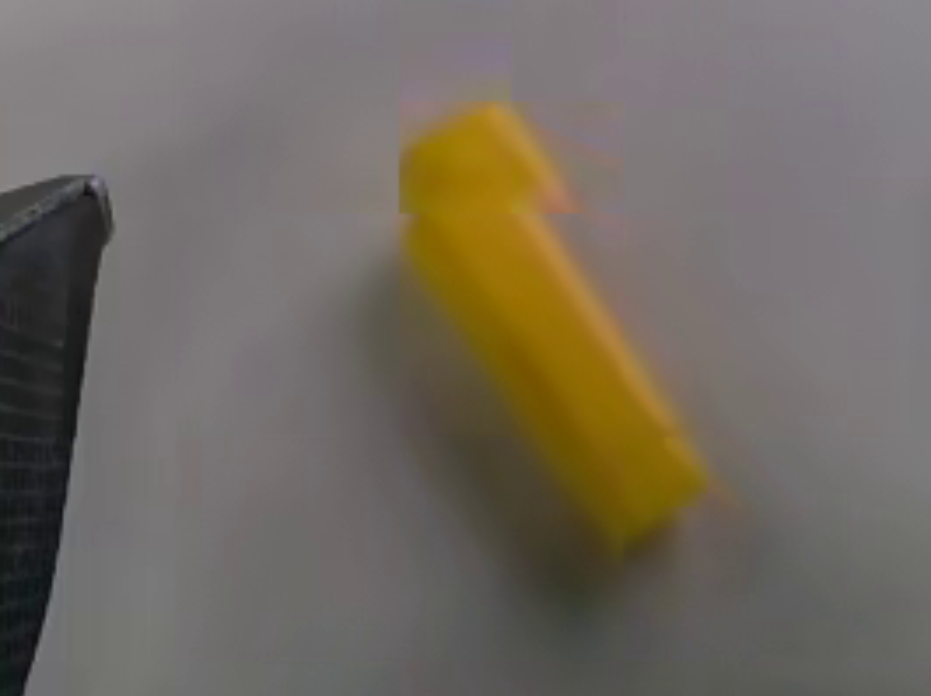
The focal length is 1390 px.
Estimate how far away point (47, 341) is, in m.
0.087
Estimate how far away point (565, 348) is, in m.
0.108
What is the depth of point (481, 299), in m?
0.110
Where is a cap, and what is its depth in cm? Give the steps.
Position in the image: (551, 330)
Edge pixels: (431, 122), (643, 540)
Apparent span = sqrt((643 - 431)^2 + (540 - 122)^2) = 469 px
Actual span ≈ 3.8 cm
Distance from the camera = focal length * actual span / apparent span = 1390 * 3.8 / 469 = 11.3 cm
